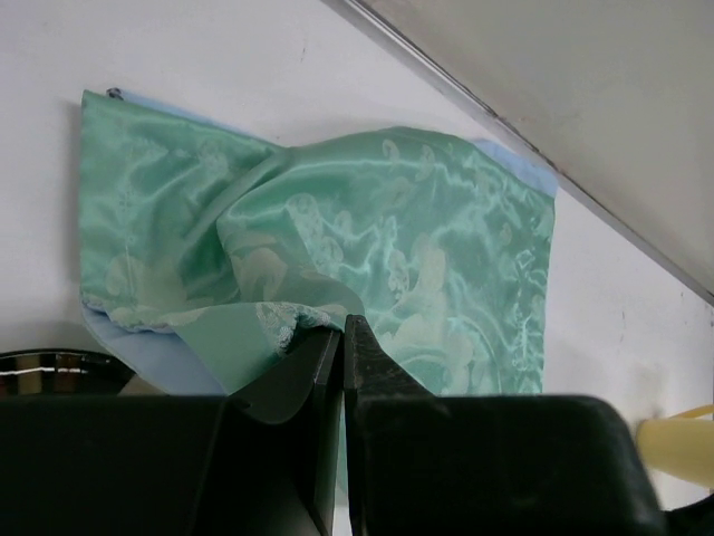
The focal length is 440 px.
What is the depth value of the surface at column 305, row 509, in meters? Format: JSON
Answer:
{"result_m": 0.072}
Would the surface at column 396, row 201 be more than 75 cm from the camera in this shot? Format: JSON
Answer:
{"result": false}
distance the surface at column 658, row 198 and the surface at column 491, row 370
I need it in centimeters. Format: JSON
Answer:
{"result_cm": 37.5}
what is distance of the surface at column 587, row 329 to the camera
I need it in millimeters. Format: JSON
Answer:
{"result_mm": 560}
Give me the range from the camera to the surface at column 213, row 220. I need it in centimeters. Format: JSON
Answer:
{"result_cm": 32.0}
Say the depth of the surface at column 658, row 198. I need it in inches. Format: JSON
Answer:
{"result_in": 23.7}
